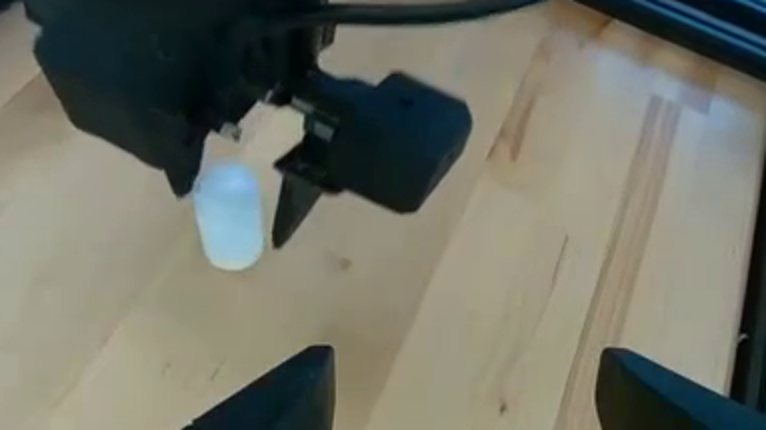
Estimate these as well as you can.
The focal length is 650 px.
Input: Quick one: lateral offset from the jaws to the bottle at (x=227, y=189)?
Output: 0.101 metres to the left
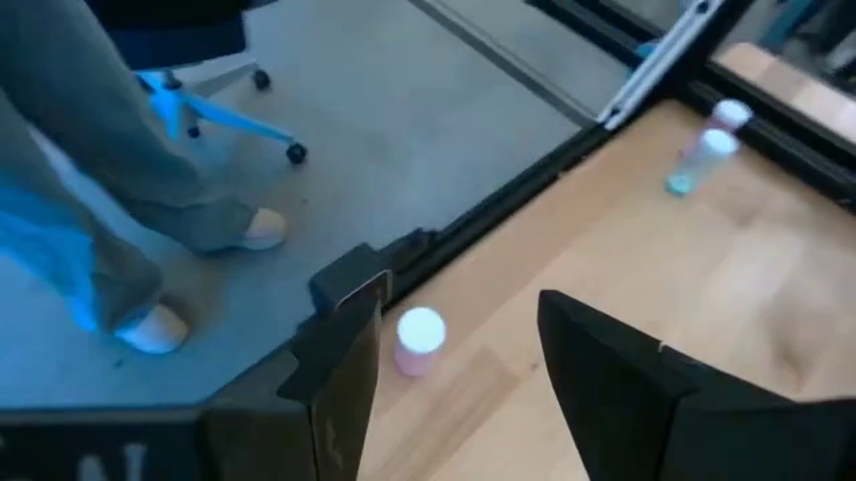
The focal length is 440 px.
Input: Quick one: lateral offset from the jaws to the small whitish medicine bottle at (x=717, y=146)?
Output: 0.228 metres to the right
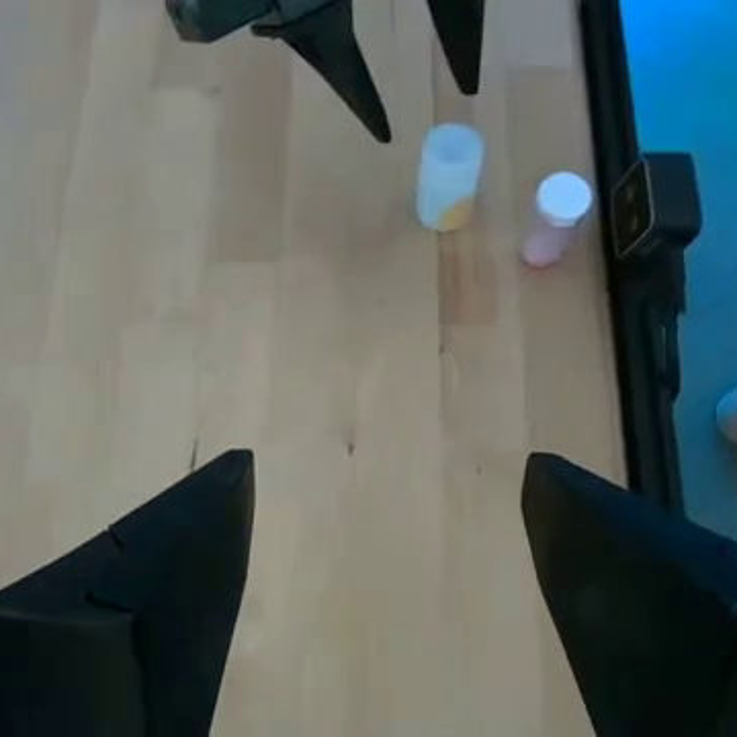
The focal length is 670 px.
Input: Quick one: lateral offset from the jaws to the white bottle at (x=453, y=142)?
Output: 0.053 metres to the right
